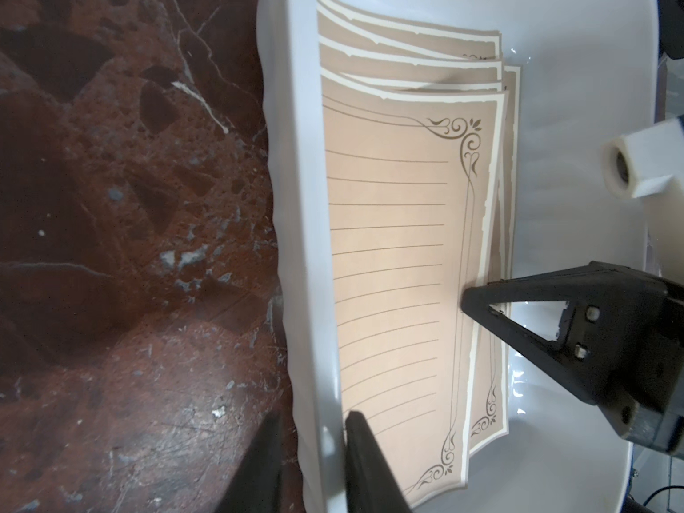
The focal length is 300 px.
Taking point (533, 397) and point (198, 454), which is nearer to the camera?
point (198, 454)

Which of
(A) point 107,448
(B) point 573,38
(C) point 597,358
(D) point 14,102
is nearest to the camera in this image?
(D) point 14,102

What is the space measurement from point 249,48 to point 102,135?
2.85 inches

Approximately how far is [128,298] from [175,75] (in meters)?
0.089

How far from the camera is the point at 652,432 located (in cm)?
14.6

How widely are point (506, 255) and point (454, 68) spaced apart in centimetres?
13.0

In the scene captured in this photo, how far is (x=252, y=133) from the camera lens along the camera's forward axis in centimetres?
13.7

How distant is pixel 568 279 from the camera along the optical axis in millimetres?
176

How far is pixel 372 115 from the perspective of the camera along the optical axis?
0.162 metres

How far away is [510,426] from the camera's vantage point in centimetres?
26.0

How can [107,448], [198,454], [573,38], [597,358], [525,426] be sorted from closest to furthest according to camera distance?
[107,448], [198,454], [597,358], [573,38], [525,426]

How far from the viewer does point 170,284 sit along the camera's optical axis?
12.2cm

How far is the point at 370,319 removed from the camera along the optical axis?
17.5cm

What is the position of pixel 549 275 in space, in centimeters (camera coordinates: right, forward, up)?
(11.9, 18.5, -1.0)

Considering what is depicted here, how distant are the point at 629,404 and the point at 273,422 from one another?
16.9 cm

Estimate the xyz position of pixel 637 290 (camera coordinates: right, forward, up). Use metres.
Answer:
(0.141, 0.158, -0.015)

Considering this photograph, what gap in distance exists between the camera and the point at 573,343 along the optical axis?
18.0 cm

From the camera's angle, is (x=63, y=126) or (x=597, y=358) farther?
(x=597, y=358)

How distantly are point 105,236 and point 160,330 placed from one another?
4.2 centimetres

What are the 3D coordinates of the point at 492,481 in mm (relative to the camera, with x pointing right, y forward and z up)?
(110, 232, -156)

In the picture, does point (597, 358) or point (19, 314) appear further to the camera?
point (597, 358)

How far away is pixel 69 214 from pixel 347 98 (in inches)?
5.16

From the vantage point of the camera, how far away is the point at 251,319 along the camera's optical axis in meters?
0.144
